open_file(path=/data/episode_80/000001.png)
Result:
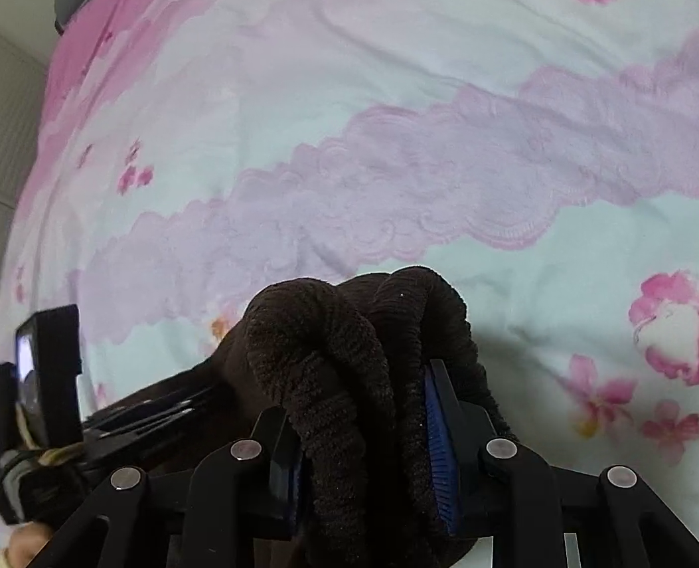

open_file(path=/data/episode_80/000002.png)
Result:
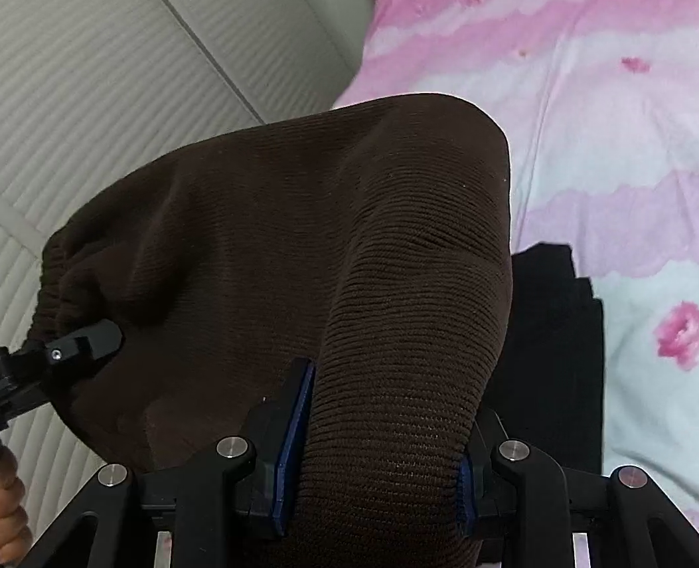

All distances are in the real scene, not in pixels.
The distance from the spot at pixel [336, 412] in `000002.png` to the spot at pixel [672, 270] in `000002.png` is 42 cm.
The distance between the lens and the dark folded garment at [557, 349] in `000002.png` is 32 cm.
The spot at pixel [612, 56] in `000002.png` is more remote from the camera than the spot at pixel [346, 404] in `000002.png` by 42 cm.
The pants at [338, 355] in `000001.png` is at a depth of 9 cm.
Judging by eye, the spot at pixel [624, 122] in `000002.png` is 44 cm from the camera.
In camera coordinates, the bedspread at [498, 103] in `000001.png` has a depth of 26 cm.
